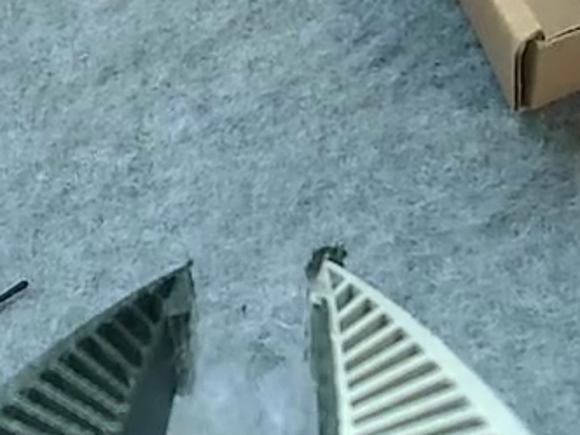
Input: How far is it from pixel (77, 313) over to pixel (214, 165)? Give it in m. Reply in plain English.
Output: The Euclidean distance from pixel (77, 313) to pixel (214, 165) measures 0.055 m.
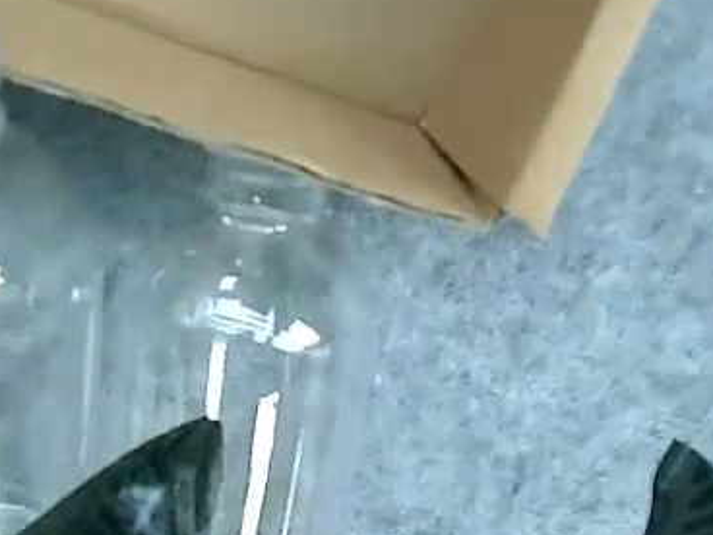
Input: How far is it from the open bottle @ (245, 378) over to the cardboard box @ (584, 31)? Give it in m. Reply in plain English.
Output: The Euclidean distance from the open bottle @ (245, 378) to the cardboard box @ (584, 31) measures 0.086 m.
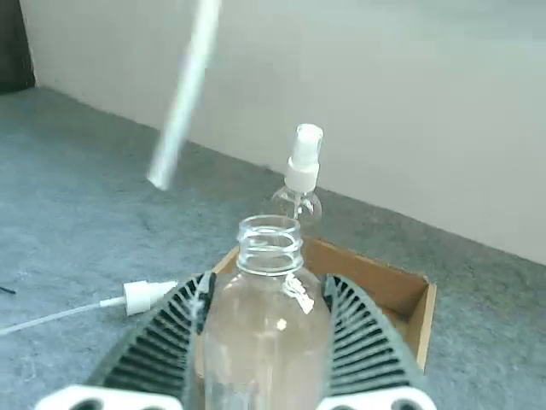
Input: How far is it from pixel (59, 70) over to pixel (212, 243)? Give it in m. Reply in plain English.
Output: The Euclidean distance from pixel (59, 70) to pixel (212, 243) measures 0.466 m.
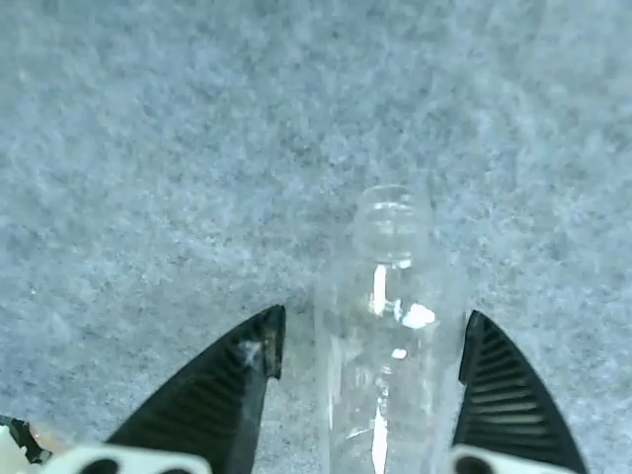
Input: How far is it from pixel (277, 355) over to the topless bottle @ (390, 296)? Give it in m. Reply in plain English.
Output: The Euclidean distance from pixel (277, 355) to the topless bottle @ (390, 296) measures 0.040 m.
